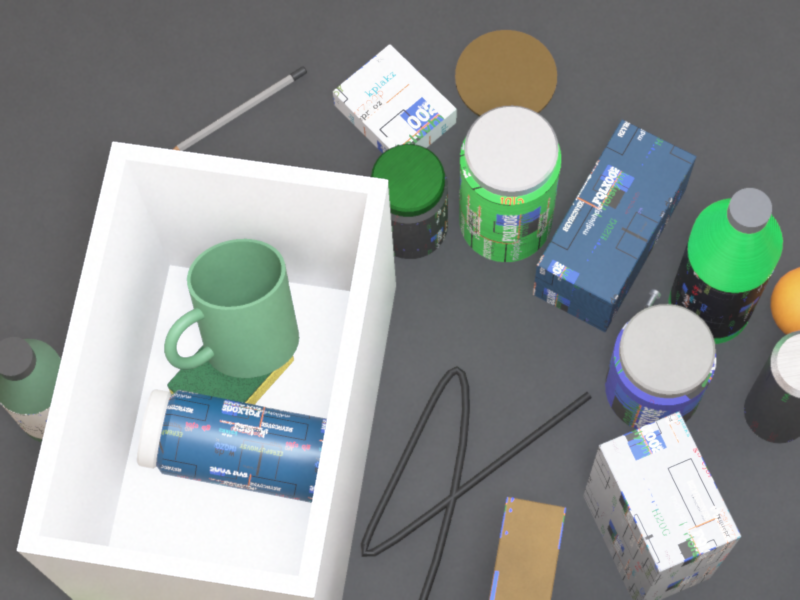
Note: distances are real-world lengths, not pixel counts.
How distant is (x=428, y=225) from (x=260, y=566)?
0.981 feet

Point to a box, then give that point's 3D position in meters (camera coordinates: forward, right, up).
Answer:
(613, 225), at (1.405, 0.169, 0.059)

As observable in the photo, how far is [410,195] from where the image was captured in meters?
1.381

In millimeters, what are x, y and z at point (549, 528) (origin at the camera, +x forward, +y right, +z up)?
(1225, 103, -158)

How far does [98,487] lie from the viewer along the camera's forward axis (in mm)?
1335

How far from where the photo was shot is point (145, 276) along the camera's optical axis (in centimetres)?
139.1

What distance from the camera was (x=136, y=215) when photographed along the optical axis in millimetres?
1331

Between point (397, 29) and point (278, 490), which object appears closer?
point (278, 490)

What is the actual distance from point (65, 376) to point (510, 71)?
0.512m

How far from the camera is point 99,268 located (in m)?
1.244

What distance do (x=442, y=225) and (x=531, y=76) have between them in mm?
176

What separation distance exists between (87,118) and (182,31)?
0.114 meters

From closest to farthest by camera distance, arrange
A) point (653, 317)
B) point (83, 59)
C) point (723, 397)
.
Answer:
point (653, 317) → point (723, 397) → point (83, 59)

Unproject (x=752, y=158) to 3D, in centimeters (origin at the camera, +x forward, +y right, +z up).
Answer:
(149.9, 29.7, 11.9)

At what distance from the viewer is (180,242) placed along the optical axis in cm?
141.9

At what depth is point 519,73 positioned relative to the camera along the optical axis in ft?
5.007

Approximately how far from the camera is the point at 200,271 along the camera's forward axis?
136.9 cm

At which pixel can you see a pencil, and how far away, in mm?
(241,109), 1518 mm

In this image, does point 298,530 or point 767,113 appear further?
point 767,113
